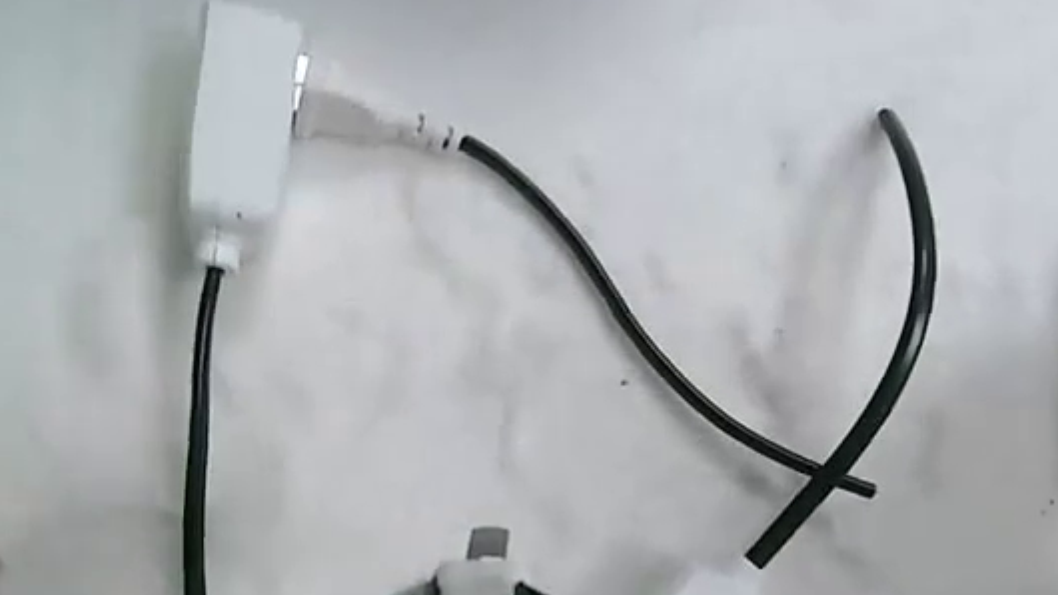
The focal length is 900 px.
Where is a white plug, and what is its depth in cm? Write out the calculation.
Position in the image: (242, 116)
Edges: (226, 270), (255, 8)
Size in pixels = √((255 - 226)² + (270 - 8)²) = 264 px
Physical size ≈ 5.2 cm
Distance = focal length · physical size / size in pixels = 900 · 5.2 / 264 = 17.7 cm
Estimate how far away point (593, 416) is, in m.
0.21
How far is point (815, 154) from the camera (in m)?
0.20
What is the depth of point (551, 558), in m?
0.21
